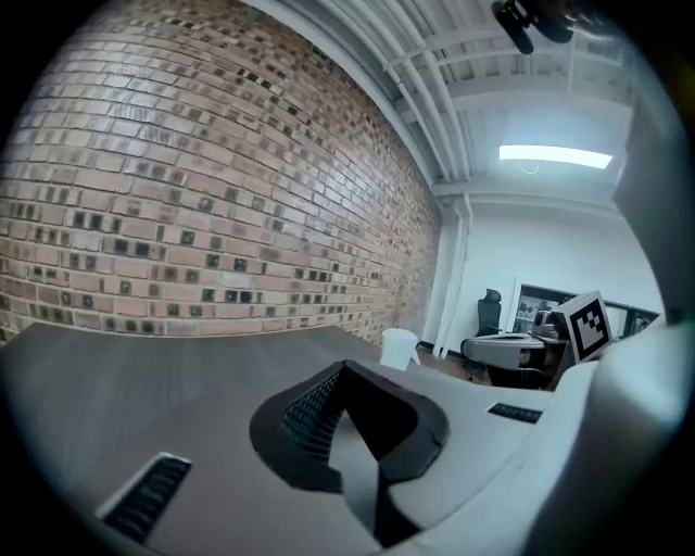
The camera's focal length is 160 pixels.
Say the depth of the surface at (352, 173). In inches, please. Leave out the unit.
35.1
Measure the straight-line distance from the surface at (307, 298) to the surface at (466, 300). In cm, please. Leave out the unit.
250.6
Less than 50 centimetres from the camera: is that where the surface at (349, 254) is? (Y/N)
N
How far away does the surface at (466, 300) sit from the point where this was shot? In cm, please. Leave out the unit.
222.6
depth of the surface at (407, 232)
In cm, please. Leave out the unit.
157.4
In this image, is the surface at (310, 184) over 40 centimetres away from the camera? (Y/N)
Y
